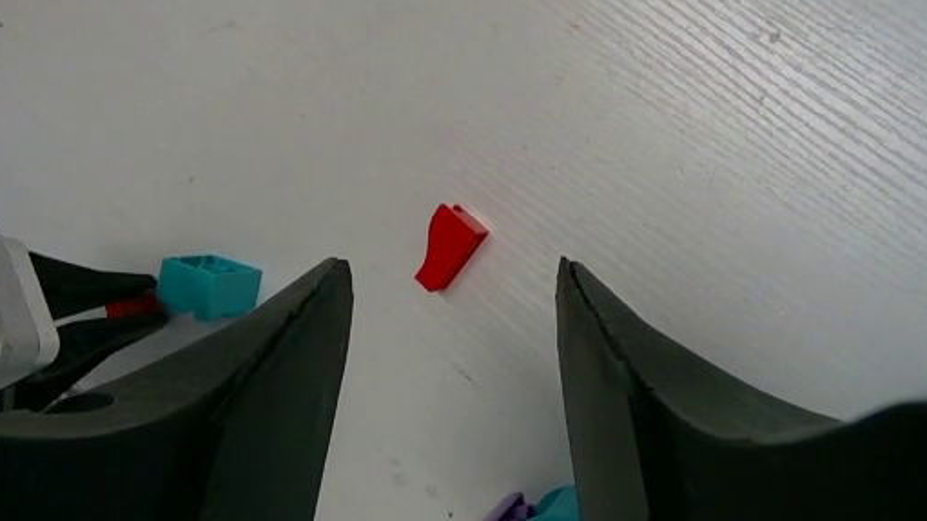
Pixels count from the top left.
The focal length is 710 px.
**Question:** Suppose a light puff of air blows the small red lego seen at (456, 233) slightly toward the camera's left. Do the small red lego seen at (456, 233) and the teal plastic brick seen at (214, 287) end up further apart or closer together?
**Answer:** closer together

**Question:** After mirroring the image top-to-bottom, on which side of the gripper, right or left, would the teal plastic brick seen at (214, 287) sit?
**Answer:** left

